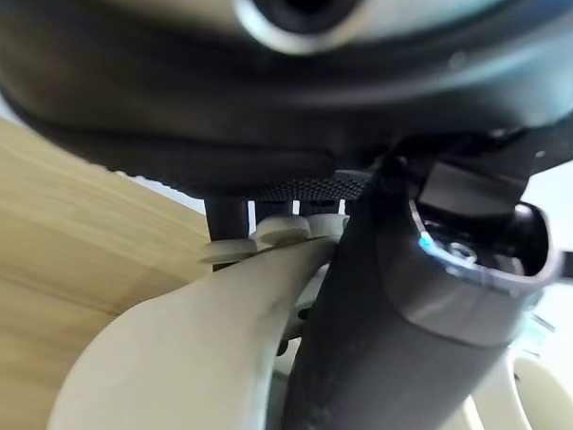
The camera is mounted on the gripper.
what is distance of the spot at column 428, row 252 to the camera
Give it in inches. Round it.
2

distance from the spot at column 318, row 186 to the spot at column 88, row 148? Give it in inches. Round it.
2

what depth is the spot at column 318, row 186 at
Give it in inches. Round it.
3

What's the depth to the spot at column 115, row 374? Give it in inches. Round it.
3

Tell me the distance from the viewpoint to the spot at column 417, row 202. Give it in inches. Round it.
2

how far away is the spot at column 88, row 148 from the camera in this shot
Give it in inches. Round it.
2

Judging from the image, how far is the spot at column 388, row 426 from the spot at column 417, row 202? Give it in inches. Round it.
2

